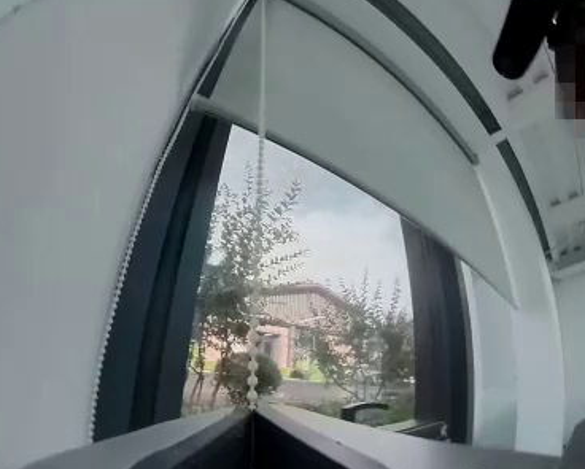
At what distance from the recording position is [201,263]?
0.294 m

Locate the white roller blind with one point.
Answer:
[371, 129]

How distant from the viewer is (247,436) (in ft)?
0.248

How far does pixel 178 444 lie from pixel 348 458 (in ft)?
0.177

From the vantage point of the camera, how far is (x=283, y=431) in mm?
67

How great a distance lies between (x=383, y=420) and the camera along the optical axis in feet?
1.313

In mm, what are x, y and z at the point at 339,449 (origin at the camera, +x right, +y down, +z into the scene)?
(17, 62, 54)

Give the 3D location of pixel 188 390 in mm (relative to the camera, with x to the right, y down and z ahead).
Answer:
(-117, 178, 220)

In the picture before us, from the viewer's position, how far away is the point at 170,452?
0.152 ft

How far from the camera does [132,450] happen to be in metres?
0.043

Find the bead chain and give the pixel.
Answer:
(258, 212)

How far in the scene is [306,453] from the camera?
5.6 centimetres

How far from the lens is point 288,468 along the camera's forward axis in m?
0.060
